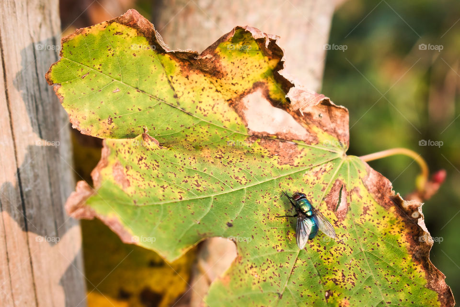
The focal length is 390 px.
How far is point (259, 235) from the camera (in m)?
0.06
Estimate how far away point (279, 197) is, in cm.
6.3
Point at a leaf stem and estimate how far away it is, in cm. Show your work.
Pixel: (408, 153)
Opposite edges: (361, 156), (429, 173)
Apparent size = sqrt((429 - 361)^2 + (173 - 156)^2) = 70 px
Actual size ≈ 1.6 cm
Distance from the camera = focal length * actual size / apparent size = 390 * 1.6 / 70 = 8.9 cm
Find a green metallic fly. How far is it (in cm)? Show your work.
Pixel: (308, 219)
Opposite edges: (283, 191), (332, 238)
Apparent size = sqrt((332 - 283)^2 + (238 - 191)^2) = 68 px
Actual size ≈ 1.1 cm
Distance from the camera = focal length * actual size / apparent size = 390 * 1.1 / 68 = 6.3 cm
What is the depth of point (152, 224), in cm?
5.6
